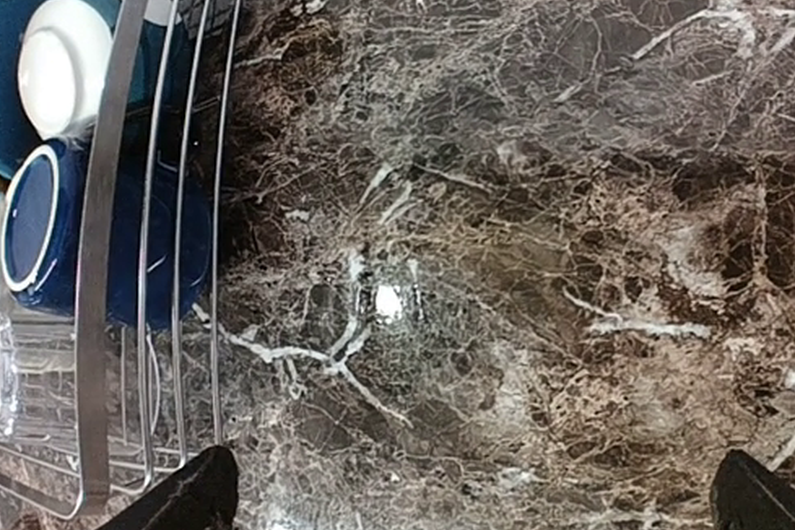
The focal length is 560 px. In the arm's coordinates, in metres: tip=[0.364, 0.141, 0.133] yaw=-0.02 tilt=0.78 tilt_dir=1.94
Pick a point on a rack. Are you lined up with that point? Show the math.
Rack: pixel (125, 384)
Where the gripper would land, going straight down: (589, 417)
Error right in the image ~ -0.292 m
Error up in the image ~ -0.007 m, ignoring height (the point only appears above the landing spot because of the viewpoint)
Image right, in the arm's axes = (cos(yaw), sin(yaw)) = (cos(-0.02), sin(-0.02)) = (1.000, -0.020)
Image up, in the arm's axes = (-sin(yaw), cos(yaw)) = (0.020, 1.000)
Move = error right * image right + error up * image up = -0.292 * (1.000, -0.020) + (-0.007) * (0.020, 1.000) = (-0.292, -0.001) m
Goal = tip + move = (0.364, 0.141) + (-0.292, -0.001) = (0.072, 0.140) m
Length of the move = sqrt((-0.292)**2 + (-0.001)**2) = 0.292 m
Lined up (within 0.02 m)? 0.292 >= 0.02, so no
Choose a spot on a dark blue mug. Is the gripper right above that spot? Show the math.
Dark blue mug: pixel (46, 191)
Where the gripper would land, going straight down: (589, 417)
Error right in the image ~ -0.210 m
Error up in the image ~ 0.085 m
Image right, in the arm's axes = (cos(yaw), sin(yaw)) = (cos(-0.02), sin(-0.02)) = (1.000, -0.020)
Image up, in the arm's axes = (-sin(yaw), cos(yaw)) = (0.020, 1.000)
Move = error right * image right + error up * image up = -0.210 * (1.000, -0.020) + 0.085 * (0.020, 1.000) = (-0.208, 0.089) m
Goal = tip + move = (0.364, 0.141) + (-0.208, 0.089) = (0.156, 0.230) m
Length of the move = sqrt((-0.208)**2 + 0.089**2) = 0.226 m
Lined up (within 0.02 m)? 0.226 >= 0.02, so no
